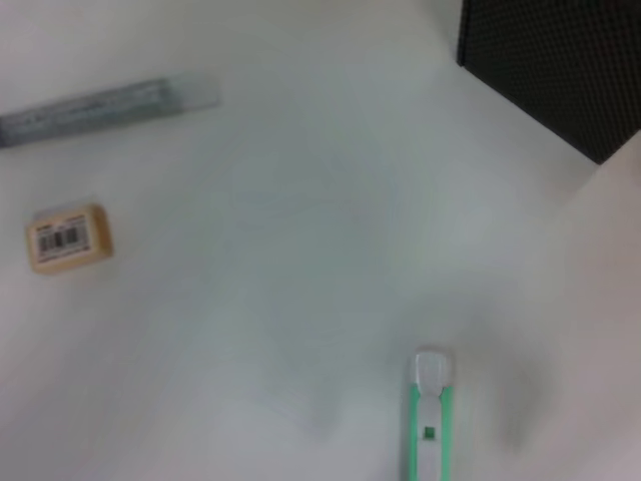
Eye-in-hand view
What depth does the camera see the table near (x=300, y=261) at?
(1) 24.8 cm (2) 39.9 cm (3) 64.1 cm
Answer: (1) 24.8 cm
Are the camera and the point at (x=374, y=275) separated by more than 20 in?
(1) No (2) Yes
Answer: (1) No
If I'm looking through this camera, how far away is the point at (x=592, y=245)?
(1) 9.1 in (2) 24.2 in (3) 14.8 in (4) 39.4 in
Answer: (1) 9.1 in
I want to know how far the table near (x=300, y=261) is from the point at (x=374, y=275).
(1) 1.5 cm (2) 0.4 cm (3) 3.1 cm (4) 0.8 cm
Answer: (3) 3.1 cm
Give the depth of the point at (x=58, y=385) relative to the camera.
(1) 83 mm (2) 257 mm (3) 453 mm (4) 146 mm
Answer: (2) 257 mm
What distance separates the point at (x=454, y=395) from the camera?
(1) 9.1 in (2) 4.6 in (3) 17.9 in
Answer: (1) 9.1 in
